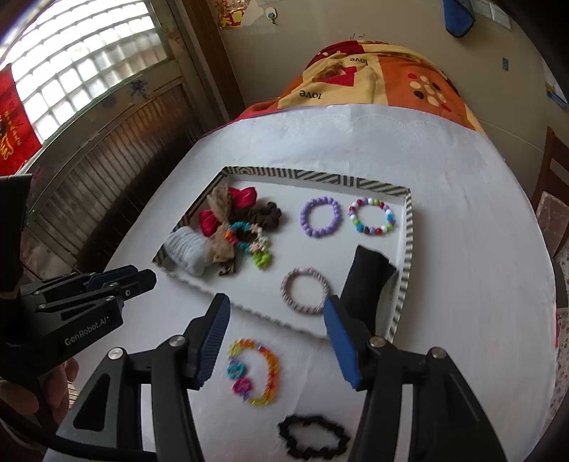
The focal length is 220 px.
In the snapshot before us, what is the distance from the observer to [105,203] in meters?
0.433

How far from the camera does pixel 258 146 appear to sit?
0.441 metres

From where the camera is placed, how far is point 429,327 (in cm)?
18.8

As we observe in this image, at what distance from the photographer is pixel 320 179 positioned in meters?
0.328

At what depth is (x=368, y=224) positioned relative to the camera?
286mm

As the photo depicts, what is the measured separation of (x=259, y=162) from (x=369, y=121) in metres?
0.246

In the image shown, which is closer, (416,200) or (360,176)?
(416,200)

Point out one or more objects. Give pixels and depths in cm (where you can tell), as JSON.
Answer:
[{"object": "mixed-colour bead bracelet", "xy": [372, 232]}, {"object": "purple bead bracelet", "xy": [304, 217]}, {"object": "black hair tie", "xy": [295, 448]}, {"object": "pink twisted bracelet", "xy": [286, 290]}, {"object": "patterned orange blanket", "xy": [373, 85], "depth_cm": 37.5}, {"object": "black pouch", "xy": [366, 281], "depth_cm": 20.9}]

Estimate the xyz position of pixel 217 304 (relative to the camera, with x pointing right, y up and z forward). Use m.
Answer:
(-0.029, -0.031, 0.105)

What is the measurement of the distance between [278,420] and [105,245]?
0.561m

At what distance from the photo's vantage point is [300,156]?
0.398 metres

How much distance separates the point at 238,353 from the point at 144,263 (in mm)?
247

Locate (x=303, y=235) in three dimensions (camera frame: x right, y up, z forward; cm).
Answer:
(4.0, 1.0, 30.1)

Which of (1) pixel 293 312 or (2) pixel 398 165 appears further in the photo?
(2) pixel 398 165

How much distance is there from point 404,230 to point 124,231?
2.110 feet

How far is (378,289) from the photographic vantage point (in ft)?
0.672

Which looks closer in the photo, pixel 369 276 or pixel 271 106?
pixel 369 276

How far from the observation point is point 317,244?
0.287 metres
